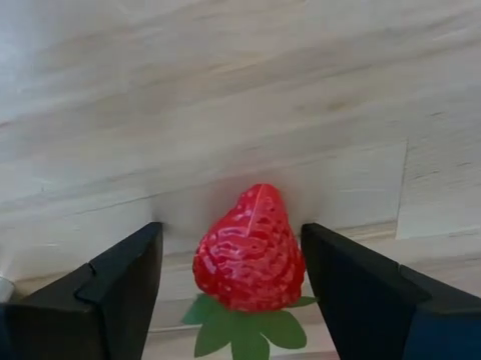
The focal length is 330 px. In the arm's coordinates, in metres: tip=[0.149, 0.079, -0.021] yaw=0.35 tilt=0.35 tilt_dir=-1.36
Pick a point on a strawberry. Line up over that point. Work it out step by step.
Strawberry: at (249, 253)
Spot straight below the gripper: (241, 239)
Offset right in the image: about 0.001 m
Offset up in the image: about 0.014 m, after correcting for the viewing angle (in raw pixels, the point is below the landing spot)
Image right, in the arm's axes = (cos(yaw), sin(yaw)) = (cos(0.35), sin(0.35)) = (0.939, 0.343)
Image up, in the arm's axes = (-sin(yaw), cos(yaw)) = (-0.343, 0.939)
Move = offset right * image right + offset up * image up = 0.001 * (0.939, 0.343) + 0.014 * (-0.343, 0.939) = (-0.004, 0.013) m
Goal = tip + move = (0.149, 0.079) + (-0.004, 0.013) = (0.145, 0.092) m
Distance to move = sqrt((-0.004)^2 + 0.013^2) = 0.014 m
Lined up already (within 0.02 m)? 0.014 < 0.02, so yes
